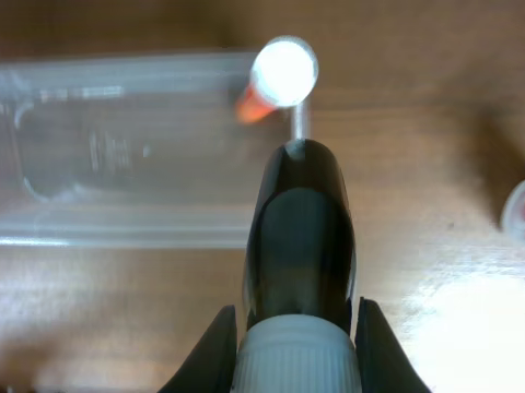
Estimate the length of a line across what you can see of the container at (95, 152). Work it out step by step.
Actual span: about 18.9 cm
Edges: (109, 59), (109, 245)
Span in the image = 245 - 59 = 186 px
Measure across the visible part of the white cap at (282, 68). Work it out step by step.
Actual span: about 3.4 cm
Edges: (262, 48), (308, 94)
Span in the image = sqrt((308 - 262)^2 + (94 - 48)^2) = 65 px
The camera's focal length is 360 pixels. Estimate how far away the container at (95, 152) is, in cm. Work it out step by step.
Depth = focal length * actual span / span in the image = 360 * 18.9 / 186 = 36.6 cm
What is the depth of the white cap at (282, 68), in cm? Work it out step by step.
Depth = focal length * actual span / span in the image = 360 * 3.4 / 65 = 18.8 cm
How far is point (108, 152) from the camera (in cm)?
35.8
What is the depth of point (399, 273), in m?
0.35
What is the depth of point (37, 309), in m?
0.40
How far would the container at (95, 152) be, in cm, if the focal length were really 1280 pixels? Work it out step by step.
Depth = focal length * actual span / span in the image = 1280 * 18.9 / 186 = 130.1 cm
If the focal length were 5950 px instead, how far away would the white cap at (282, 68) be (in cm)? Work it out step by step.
Depth = focal length * actual span / span in the image = 5950 * 3.4 / 65 = 311.2 cm
